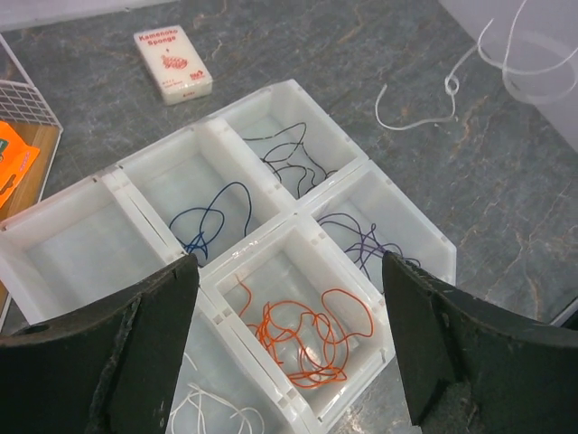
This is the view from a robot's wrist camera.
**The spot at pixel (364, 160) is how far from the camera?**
The distance from the camera to the spot at pixel (364, 160) is 0.414 metres.

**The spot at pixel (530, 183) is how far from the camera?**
The distance from the camera to the spot at pixel (530, 183) is 0.570 metres.

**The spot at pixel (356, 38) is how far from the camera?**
The distance from the camera to the spot at pixel (356, 38) is 0.619 metres.

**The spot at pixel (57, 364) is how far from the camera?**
The distance from the camera to the spot at pixel (57, 364) is 0.061 metres.

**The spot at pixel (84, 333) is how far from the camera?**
The distance from the camera to the spot at pixel (84, 333) is 0.071 metres.

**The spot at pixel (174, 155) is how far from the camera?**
The distance from the camera to the spot at pixel (174, 155) is 0.423 metres.

